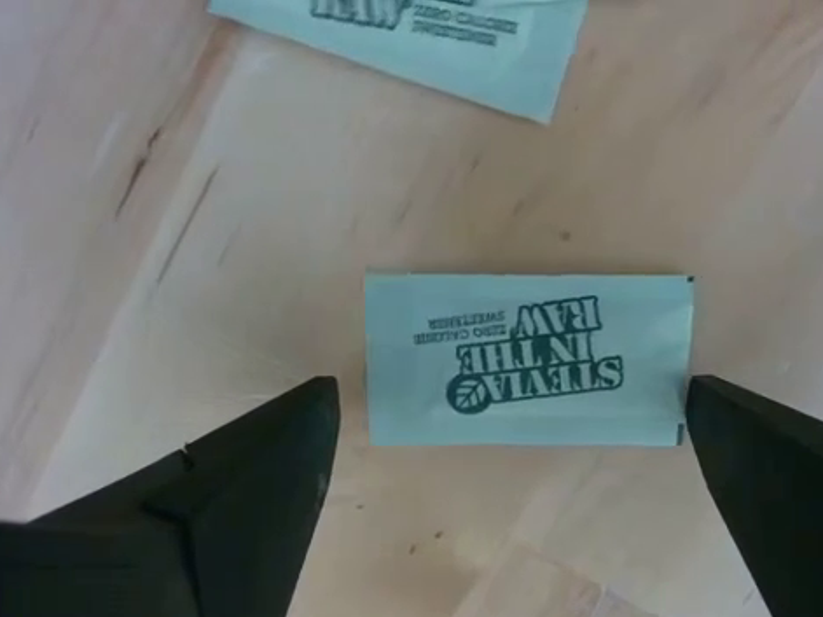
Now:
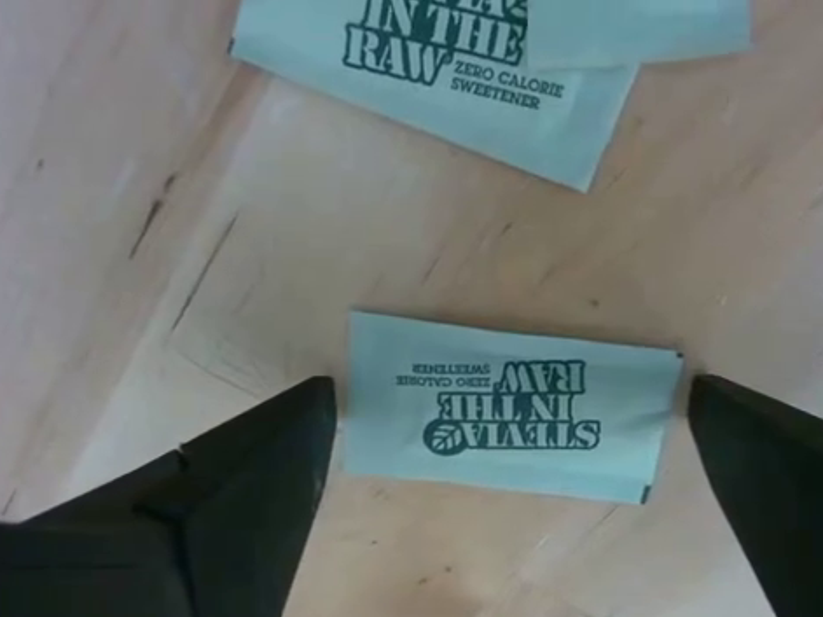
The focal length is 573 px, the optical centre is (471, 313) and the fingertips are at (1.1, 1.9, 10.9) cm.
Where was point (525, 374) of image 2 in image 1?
[539, 316]
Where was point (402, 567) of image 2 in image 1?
[391, 534]
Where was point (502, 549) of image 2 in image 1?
[494, 508]
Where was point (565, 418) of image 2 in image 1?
[586, 358]
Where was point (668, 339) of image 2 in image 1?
[659, 267]
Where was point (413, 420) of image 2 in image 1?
[435, 380]
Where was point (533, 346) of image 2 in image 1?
[545, 287]
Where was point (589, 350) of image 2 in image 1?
[600, 284]
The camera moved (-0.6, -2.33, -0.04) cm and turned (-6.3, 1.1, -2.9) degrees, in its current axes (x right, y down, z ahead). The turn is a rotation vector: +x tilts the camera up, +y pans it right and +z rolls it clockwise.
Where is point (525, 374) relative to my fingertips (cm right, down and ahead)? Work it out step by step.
Match in image 1: (539, 316)
Lens distortion: small
Corrected for the turn = (539, 316) rotated by (6.3, -1.1, 2.9) degrees = (530, 256)
Disparity in y = 256 - 374 = -118 px
Pixels from centre = 256 - 313 = -57 px
Depth = (focal length * move down - pixels from centre * move ahead) / disparity = (573 * (-2.33) - (-57) * (-0.04)) / (-118) = (-1335.09 - 2.28) / (-118) = -1337.37 / (-118) = 11.3 cm
Right of the camera = (x - centre x) * depth / focal length = (525 - 471) * 11.3 / 573 = 1.1 cm
Down from the camera = (y - centre y) * depth / focal length = (374 - 313) * 11.3 / 573 = 1.2 cm
Offset = (right, down, depth) - fingertips = (1.1, 1.2, 11.3) - (1.1, 1.9, 10.9) = (0.0, -0.7, 0.4) cm
Is that point where the fingertips would close? maybe
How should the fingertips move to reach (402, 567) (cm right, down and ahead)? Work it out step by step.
Match in image 1: (391, 534)
Lens distortion: small
Corrected for the turn = (391, 534) rotated by (6.3, -1.1, 2.9) degrees = (374, 460)
Disparity in y = 460 - 567 = -107 px
Pixels from centre = 460 - 313 = 147 px
Depth = (focal length * move down - pixels from centre * move ahead) / disparity = (573 * (-2.33) - 147 * (-0.04)) / (-107) = (-1335.09 - (-5.88)) / (-107) = -1329.21 / (-107) = 12.4 cm
Right of the camera = (x - centre x) * depth / focal length = (402 - 471) * 12.4 / 573 = -1.5 cm
Down from the camera = (y - centre y) * depth / focal length = (567 - 313) * 12.4 / 573 = 5.5 cm
Offset = (right, down, depth) - fingertips = (-1.5, 5.5, 12.4) - (1.1, 1.9, 10.9) = (-2.6, 3.6, 1.5) cm
Is that point where the fingertips would close? no
